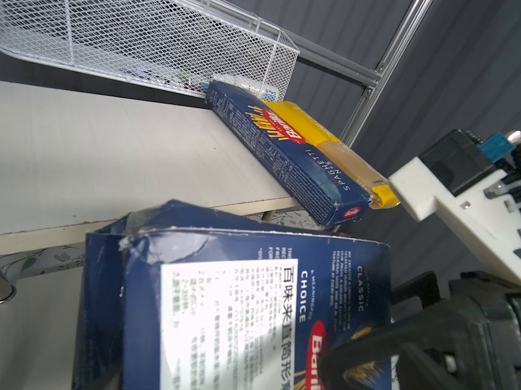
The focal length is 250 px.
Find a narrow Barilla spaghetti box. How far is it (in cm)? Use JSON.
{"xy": [329, 195], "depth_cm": 23.7}
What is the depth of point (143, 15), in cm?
30.3
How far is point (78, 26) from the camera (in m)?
0.28
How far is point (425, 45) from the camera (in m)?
0.61
